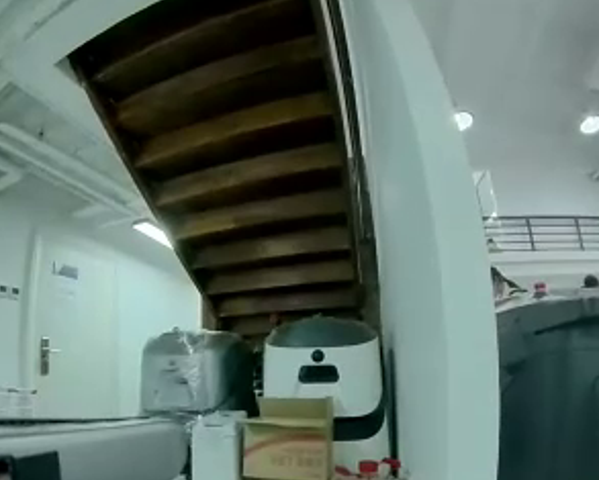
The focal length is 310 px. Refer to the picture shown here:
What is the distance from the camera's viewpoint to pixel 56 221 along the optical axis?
8.161ft

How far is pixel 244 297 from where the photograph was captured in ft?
8.361

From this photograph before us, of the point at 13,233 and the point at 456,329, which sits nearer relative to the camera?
the point at 456,329

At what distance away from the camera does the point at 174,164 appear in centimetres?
186.1

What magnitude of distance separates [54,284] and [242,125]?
87.09 inches

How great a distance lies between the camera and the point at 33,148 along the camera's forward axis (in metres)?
1.679

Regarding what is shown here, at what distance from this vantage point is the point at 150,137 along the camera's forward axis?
5.933 ft

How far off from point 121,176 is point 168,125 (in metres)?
1.109

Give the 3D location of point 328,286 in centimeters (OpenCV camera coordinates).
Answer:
(22.8, 36.1, 243.5)

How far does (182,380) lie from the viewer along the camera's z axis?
1.339m

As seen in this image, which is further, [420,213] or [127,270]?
[127,270]

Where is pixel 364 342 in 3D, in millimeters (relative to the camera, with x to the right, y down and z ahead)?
(280, 414, 1235)

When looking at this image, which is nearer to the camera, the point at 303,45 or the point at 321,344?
the point at 321,344

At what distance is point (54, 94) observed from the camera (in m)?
1.444

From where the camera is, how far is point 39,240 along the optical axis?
227.4cm

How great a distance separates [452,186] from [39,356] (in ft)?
9.851

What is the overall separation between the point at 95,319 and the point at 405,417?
3013 mm

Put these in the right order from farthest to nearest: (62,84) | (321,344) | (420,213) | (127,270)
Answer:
(127,270) > (62,84) > (321,344) > (420,213)

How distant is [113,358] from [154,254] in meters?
1.549

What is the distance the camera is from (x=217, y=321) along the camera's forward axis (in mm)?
2556

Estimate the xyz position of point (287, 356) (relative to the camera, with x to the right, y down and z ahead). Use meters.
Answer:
(-0.047, 0.478, 1.220)

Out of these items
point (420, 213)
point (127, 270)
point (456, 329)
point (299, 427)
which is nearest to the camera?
point (456, 329)

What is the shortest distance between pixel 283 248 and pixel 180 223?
2.391ft
